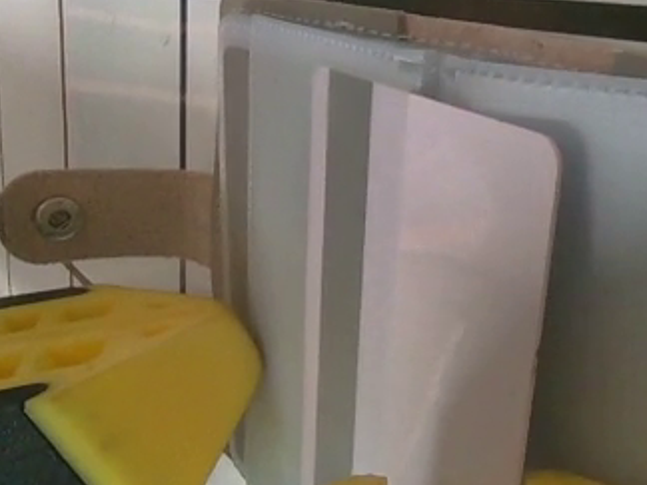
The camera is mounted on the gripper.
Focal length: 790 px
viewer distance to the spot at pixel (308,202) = 5 in
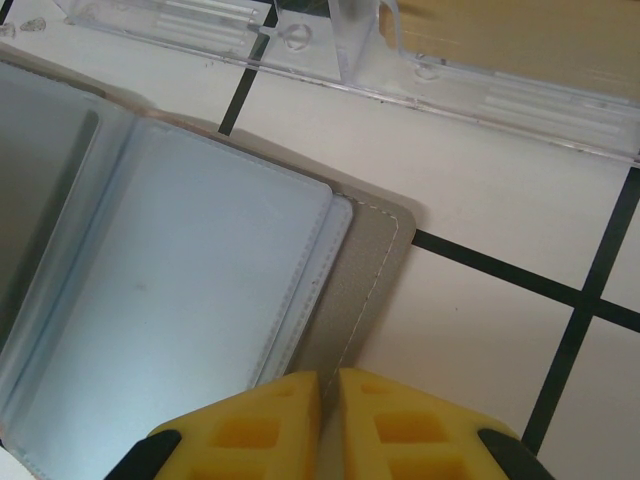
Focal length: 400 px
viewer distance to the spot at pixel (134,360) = 4 in
